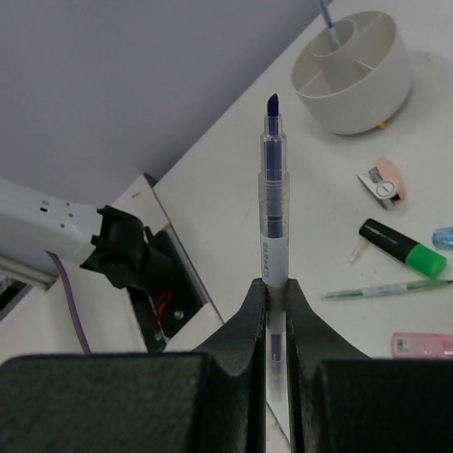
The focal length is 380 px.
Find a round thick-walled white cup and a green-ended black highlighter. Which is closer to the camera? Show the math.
Round thick-walled white cup: pixel (351, 78), depth ≈ 47.6 cm
Green-ended black highlighter: pixel (401, 249), depth ≈ 40.0 cm
Depths: 40.0 < 47.6
Answer: green-ended black highlighter
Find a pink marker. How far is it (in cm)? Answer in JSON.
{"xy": [442, 344], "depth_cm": 34.3}
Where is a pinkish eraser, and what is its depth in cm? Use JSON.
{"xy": [382, 183], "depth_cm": 43.8}
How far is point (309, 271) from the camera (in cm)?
47.0
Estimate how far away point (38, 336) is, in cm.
71.9
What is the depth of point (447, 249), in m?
0.39
